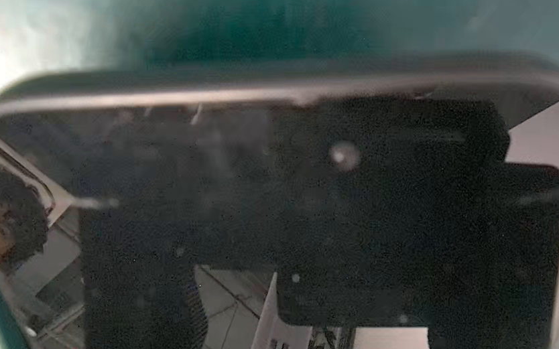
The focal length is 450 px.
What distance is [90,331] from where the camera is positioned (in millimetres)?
72

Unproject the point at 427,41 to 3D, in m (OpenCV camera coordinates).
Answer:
(0.026, -0.021, 0.079)

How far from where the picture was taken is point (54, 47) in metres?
0.072

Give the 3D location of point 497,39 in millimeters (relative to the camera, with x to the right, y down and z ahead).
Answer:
(39, -22, 81)

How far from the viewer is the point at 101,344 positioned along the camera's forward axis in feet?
0.239

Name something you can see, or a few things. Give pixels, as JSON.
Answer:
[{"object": "phone", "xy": [336, 120]}]

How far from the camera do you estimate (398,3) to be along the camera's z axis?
7.6 cm

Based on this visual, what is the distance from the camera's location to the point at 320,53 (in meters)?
0.077

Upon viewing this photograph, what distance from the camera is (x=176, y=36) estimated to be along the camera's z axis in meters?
0.073

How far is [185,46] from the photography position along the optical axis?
74mm

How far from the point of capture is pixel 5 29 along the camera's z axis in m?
0.070
